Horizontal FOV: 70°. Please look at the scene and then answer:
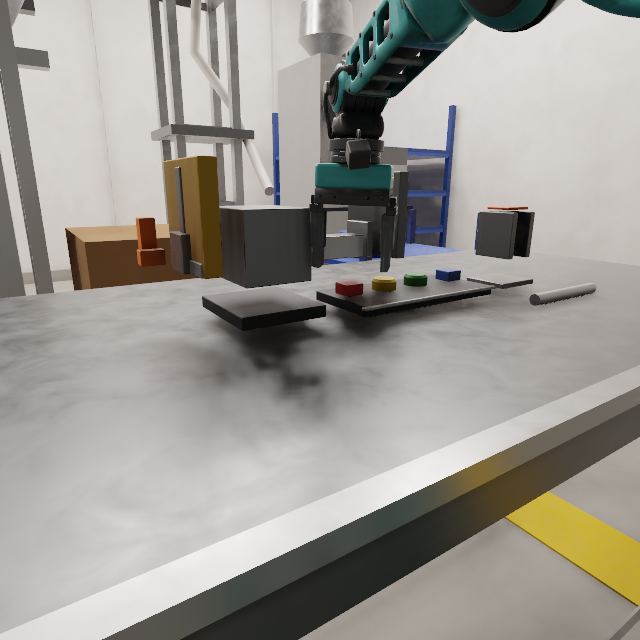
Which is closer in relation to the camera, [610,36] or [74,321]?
[74,321]

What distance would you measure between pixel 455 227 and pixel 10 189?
16.766 feet

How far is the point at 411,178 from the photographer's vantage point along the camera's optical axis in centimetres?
615.7

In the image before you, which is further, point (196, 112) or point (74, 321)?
point (196, 112)

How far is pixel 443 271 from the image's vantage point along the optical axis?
2.657 feet

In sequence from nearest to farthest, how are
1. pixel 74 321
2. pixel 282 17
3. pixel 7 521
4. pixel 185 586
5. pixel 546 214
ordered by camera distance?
pixel 185 586 < pixel 7 521 < pixel 74 321 < pixel 546 214 < pixel 282 17

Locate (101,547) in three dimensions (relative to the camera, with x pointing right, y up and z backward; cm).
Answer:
(-12.0, -12.5, -25.2)

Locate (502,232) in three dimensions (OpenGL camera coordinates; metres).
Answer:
(0.338, 0.162, -0.850)

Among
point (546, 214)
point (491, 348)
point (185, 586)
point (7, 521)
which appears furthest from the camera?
point (546, 214)

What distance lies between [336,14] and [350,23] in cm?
14.6

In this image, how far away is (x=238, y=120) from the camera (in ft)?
10.446

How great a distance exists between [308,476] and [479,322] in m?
0.450

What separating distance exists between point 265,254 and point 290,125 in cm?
349.9

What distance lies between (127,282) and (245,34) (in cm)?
546.1

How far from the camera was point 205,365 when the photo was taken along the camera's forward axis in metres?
0.511

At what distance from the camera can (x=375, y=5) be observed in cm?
624.3

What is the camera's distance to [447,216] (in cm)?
567.9

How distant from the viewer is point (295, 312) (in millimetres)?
622

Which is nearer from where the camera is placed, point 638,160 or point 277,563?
point 277,563

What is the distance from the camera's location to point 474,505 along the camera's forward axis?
335 mm

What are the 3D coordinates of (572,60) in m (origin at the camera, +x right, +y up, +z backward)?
(2.335, 2.400, -4.242)

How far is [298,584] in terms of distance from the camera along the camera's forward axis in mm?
254

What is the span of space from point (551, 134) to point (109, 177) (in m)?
4.914
